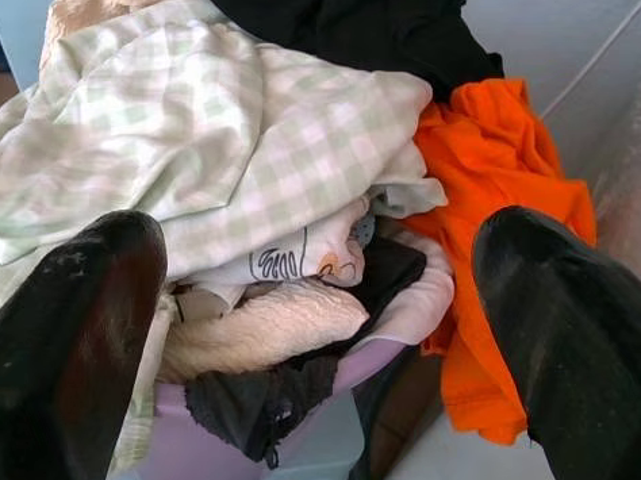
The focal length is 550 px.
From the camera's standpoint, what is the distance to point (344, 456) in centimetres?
59.2

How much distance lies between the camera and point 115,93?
35.0cm

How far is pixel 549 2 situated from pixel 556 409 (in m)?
0.855

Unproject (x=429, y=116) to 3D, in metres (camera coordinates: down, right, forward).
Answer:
(-0.081, 0.071, 0.362)

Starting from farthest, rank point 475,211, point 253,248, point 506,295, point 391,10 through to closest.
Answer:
point 391,10, point 475,211, point 253,248, point 506,295

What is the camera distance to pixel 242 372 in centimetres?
28.5

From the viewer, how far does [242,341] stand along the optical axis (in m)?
0.303

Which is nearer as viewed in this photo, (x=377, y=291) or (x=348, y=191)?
(x=348, y=191)

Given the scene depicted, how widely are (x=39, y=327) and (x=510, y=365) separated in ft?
0.238

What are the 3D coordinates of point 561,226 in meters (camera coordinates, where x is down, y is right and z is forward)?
(-0.002, 0.039, 0.092)

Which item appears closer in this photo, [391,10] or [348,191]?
[348,191]

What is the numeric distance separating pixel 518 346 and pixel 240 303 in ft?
0.784

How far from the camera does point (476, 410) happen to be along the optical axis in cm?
37.9

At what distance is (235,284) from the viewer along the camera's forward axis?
30.2cm

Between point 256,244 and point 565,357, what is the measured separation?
8.62 inches

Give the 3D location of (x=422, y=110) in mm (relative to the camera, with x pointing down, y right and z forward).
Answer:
(-83, 65, 351)

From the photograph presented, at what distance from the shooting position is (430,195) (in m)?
0.325

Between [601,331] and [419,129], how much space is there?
29.8cm

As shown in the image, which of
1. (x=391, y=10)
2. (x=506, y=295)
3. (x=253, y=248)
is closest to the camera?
(x=506, y=295)

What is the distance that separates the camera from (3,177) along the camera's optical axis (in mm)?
291

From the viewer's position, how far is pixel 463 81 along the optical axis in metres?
0.386

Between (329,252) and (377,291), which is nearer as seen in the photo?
(329,252)

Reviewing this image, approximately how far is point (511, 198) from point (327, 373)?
0.146 metres
